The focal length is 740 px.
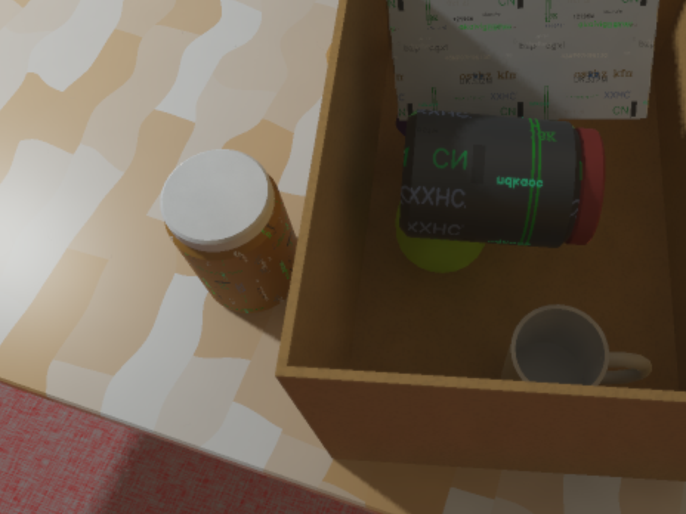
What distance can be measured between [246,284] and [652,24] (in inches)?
12.96

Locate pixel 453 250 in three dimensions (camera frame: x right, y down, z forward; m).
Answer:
(0.079, -0.005, 0.527)

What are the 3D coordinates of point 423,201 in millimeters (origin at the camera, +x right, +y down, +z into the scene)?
(49, -34, 448)

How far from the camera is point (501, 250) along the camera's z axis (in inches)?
23.60

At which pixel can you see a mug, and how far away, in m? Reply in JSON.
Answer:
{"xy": [566, 350], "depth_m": 0.554}

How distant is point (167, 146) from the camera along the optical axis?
0.679 meters

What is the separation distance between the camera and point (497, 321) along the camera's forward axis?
22.63 inches

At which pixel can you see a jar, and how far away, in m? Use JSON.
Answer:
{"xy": [231, 228], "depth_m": 0.494}

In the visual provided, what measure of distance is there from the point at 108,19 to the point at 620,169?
50.4cm

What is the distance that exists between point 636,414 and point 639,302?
0.782 ft

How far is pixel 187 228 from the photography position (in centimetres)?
49.8

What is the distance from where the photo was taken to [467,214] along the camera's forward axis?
0.449 metres

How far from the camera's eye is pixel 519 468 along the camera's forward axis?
0.522 meters

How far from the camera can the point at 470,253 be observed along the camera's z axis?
0.534m

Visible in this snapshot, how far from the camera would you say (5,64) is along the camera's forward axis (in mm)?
735

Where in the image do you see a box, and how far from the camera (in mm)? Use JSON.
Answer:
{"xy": [525, 46], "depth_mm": 475}

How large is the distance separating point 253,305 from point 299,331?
0.700 ft
